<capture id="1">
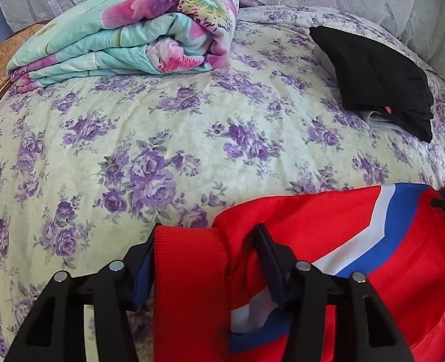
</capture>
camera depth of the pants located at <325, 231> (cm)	12.7
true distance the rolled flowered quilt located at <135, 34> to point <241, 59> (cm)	16.0
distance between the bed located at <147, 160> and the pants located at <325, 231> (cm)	14.1
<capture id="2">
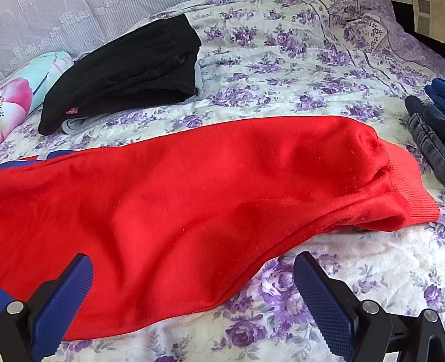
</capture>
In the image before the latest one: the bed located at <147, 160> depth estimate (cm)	13.9
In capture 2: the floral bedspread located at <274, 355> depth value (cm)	10.2
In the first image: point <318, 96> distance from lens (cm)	24.3
